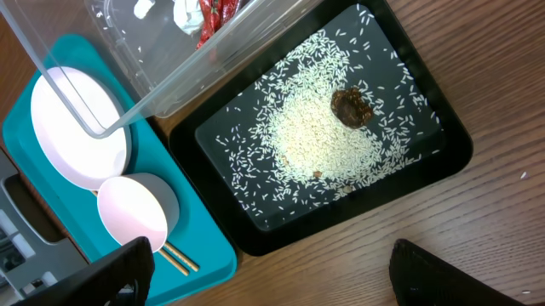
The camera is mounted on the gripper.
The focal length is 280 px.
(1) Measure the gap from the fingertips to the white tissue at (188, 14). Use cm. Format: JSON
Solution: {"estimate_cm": 26.9}
